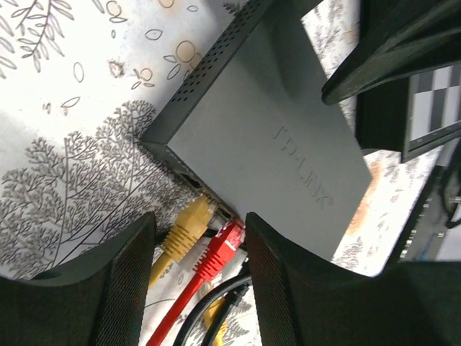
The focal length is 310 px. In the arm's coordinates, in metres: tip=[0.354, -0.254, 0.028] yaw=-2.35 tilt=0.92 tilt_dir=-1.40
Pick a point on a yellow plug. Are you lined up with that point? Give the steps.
Yellow plug: at (189, 226)
Spot straight below the gripper: (200, 215)
Error right in the image ~ -0.007 m
Error up in the image ~ -0.004 m
Image right, in the arm's axes = (cos(yaw), sin(yaw)) = (cos(-2.35), sin(-2.35)) = (-0.703, -0.711)
Image up, in the arm's axes = (-sin(yaw), cos(yaw)) = (0.711, -0.703)
Move = error right * image right + error up * image up = -0.007 * (-0.703, -0.711) + (-0.004) * (0.711, -0.703) = (0.002, 0.008) m
Goal = tip + move = (0.354, -0.254) + (0.002, 0.008) = (0.356, -0.246) m
Length of the move = sqrt(0.002**2 + 0.008**2) = 0.008 m
Lined up (within 0.02 m)? 0.008 < 0.02, so yes
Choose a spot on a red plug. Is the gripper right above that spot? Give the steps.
Red plug: at (222, 249)
Spot straight below the gripper: (200, 215)
Error right in the image ~ 0.015 m
Error up in the image ~ -0.021 m
Image right, in the arm's axes = (cos(yaw), sin(yaw)) = (cos(-2.35), sin(-2.35)) = (-0.703, -0.711)
Image up, in the arm's axes = (-sin(yaw), cos(yaw)) = (0.711, -0.703)
Move = error right * image right + error up * image up = 0.015 * (-0.703, -0.711) + (-0.021) * (0.711, -0.703) = (-0.025, 0.004) m
Goal = tip + move = (0.354, -0.254) + (-0.025, 0.004) = (0.329, -0.250) m
Length of the move = sqrt((-0.025)**2 + 0.004**2) = 0.025 m
Lined up (within 0.02 m)? 0.025 >= 0.02, so no
